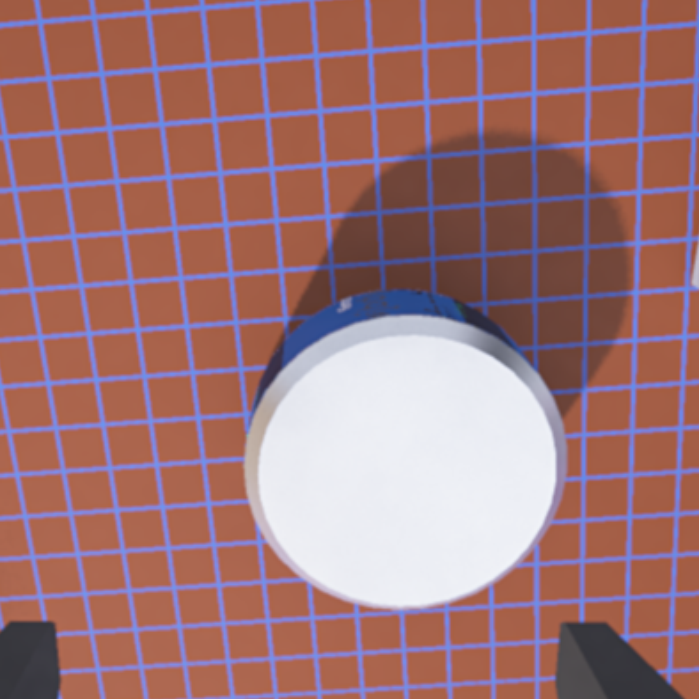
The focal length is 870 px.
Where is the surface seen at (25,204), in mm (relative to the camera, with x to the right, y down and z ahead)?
(-90, -40, 236)

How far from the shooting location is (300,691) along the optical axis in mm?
289

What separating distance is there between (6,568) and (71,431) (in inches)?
2.07

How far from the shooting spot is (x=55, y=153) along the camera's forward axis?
0.232 meters

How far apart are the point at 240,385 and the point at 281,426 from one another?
0.123ft

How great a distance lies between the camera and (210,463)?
0.263 meters

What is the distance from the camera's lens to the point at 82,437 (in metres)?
0.258

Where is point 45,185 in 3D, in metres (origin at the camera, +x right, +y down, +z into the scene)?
(-0.084, -0.045, 0.234)

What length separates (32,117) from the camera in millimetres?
229

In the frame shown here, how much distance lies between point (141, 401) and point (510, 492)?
109 mm

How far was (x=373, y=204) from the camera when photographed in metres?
0.240

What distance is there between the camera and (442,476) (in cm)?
22.8

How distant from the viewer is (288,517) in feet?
0.754

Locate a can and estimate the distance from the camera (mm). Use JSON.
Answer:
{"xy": [403, 451], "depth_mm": 225}
